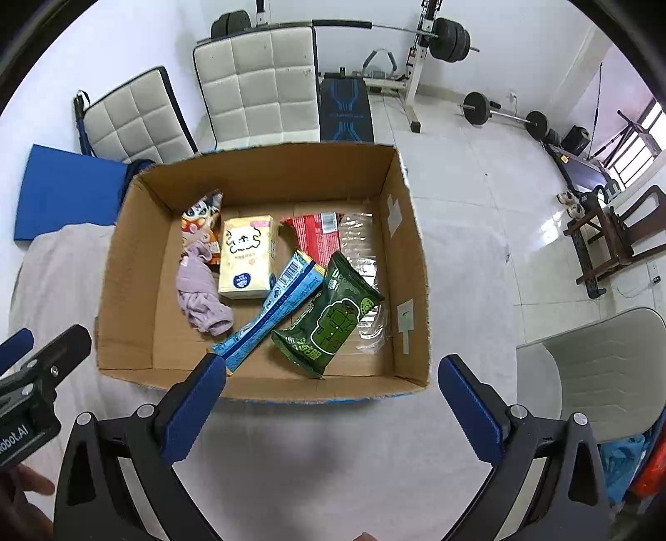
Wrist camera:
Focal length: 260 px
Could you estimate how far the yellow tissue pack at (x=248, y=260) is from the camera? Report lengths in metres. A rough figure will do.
0.27 metres

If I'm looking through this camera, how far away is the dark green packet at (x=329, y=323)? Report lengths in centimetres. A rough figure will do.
24 centimetres

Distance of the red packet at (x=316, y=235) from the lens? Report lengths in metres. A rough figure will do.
0.29 metres

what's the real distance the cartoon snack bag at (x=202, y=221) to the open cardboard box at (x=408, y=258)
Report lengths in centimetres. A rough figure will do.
23 centimetres

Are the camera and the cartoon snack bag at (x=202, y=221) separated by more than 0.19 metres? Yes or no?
yes

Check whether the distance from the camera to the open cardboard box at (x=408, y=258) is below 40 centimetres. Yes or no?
yes

